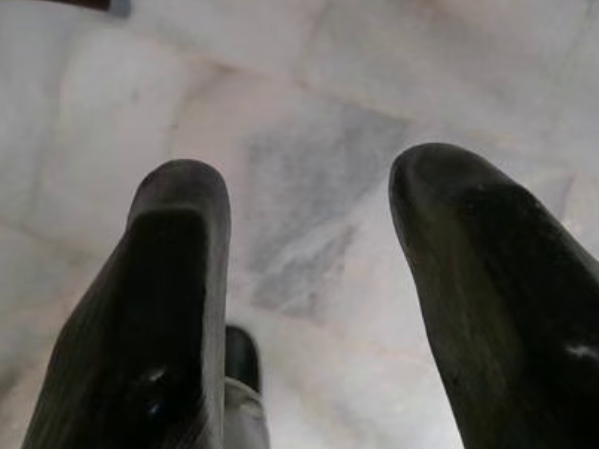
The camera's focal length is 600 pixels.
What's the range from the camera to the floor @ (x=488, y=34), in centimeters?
68.3
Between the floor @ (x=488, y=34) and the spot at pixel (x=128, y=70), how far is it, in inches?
16.3
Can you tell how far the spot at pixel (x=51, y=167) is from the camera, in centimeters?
66.8
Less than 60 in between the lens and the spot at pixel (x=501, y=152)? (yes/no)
Yes
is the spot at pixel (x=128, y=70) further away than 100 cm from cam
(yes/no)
No
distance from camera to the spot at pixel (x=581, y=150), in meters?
0.676
